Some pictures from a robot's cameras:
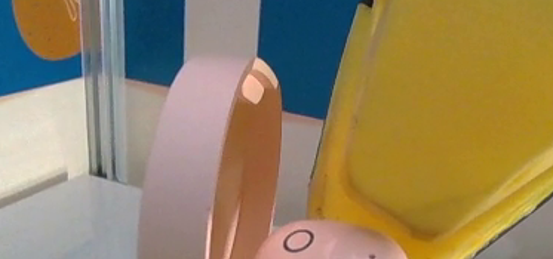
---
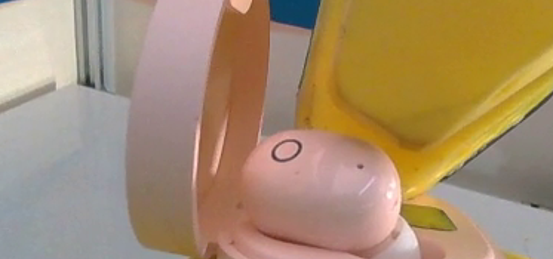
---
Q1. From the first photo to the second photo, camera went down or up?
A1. down

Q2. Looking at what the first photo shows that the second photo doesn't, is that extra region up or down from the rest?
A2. up

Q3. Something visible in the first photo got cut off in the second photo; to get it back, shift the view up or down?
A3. up

